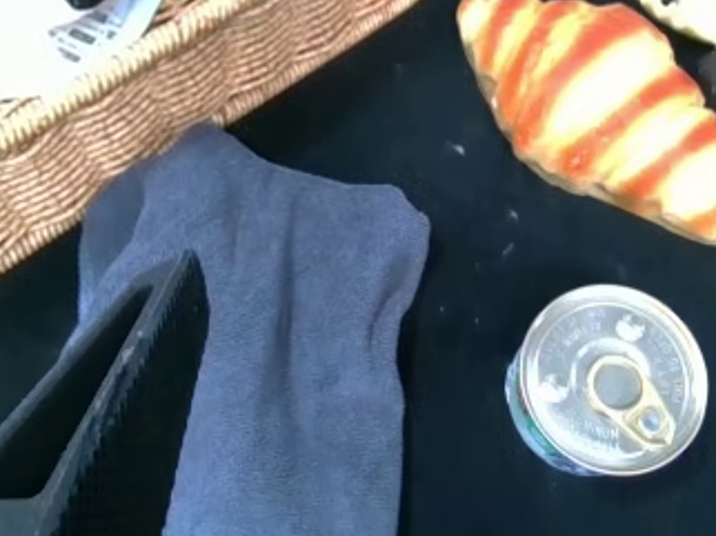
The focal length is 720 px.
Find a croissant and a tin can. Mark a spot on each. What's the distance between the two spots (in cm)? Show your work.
Croissant: pixel (612, 127), depth: about 28.3 cm
Tin can: pixel (608, 376), depth: about 24.9 cm
Gap in the image plane: about 9.5 cm
Depth gap = 28.3 - 24.9 = 3.4 cm
Straight-line distance = sqrt(gap in the image plane^2 + depth gap^2) = sqrt(9.5^2 + 3.4^2) = 10.1 cm
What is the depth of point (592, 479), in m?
0.270
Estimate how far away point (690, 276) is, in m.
0.301
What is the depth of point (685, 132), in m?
0.286
